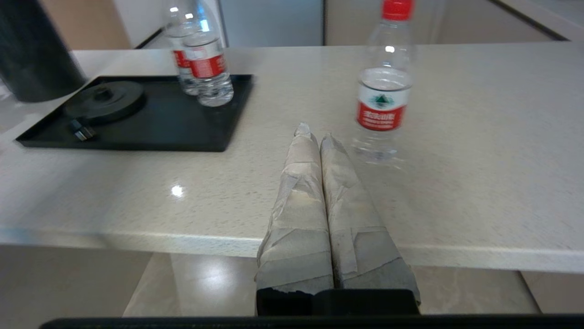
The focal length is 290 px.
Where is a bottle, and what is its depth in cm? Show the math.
Location: (384, 76)
Edges: (359, 78), (411, 83)
Size in the image = √((411 − 359)² + (83 − 78)²) = 52 px
Actual size ≈ 6.0 cm
Distance from the camera = focal length × actual size ÷ size in the image = 290 × 6.0 ÷ 52 = 33.5 cm
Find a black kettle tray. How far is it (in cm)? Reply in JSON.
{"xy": [175, 124], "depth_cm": 50.8}
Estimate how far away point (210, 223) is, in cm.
35.5
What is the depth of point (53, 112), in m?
0.542
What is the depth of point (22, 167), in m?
0.447
